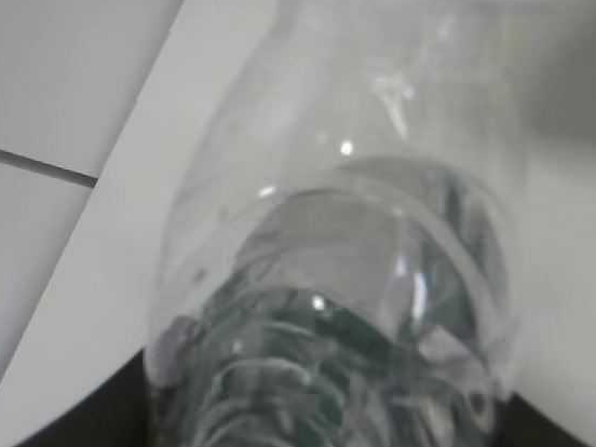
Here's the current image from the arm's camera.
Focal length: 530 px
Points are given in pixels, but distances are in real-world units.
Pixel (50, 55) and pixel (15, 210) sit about 104 mm from each other.
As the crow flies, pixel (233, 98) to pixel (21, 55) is 129 mm.
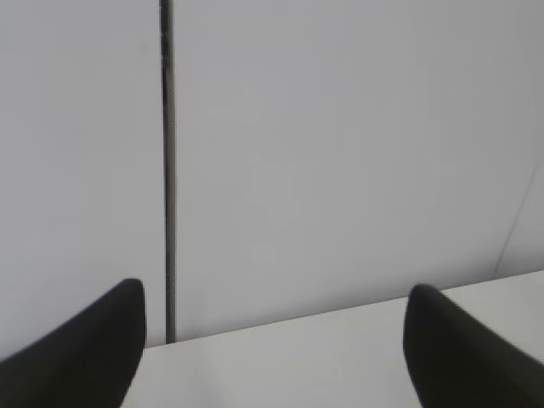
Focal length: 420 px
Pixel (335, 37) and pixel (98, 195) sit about 197 mm from each other.
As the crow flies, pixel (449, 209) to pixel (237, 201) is 240 mm.
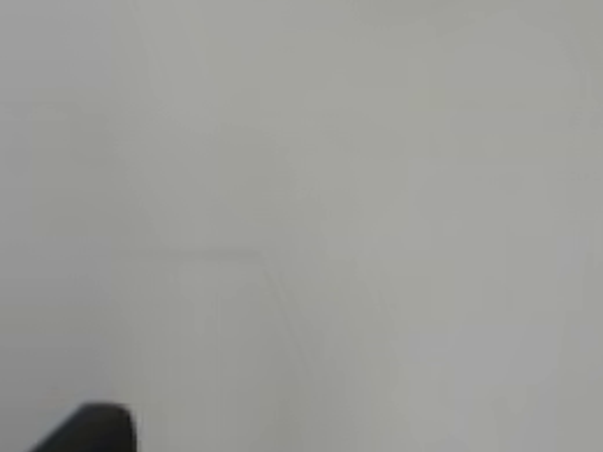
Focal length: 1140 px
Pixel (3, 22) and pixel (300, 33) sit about 115 mm from each other.
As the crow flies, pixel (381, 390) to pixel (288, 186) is 87 mm.
